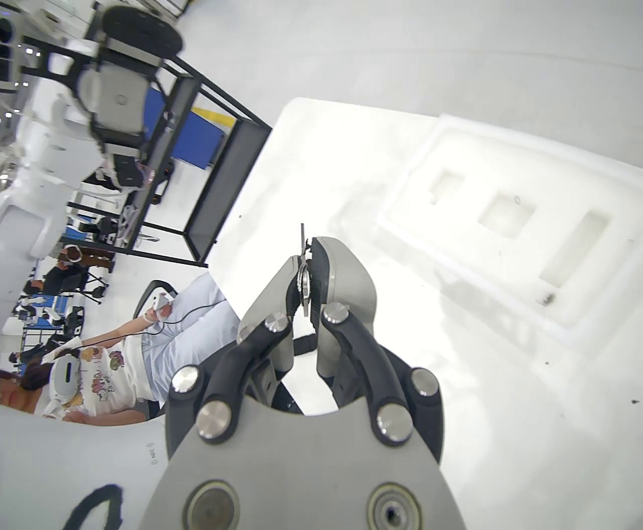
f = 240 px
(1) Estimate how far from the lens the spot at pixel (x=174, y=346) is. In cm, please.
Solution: Maybe 86.9 centimetres.
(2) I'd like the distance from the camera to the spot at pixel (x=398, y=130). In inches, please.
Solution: Roughly 18.1 inches from the viewpoint.
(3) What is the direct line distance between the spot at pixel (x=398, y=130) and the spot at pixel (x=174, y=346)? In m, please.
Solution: About 0.984 metres.
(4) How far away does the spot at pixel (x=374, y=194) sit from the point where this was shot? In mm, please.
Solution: 468 millimetres.
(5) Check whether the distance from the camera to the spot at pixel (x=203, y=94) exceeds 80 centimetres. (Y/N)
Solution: Y
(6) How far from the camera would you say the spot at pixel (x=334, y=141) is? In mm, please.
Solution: I'd estimate 555 millimetres.
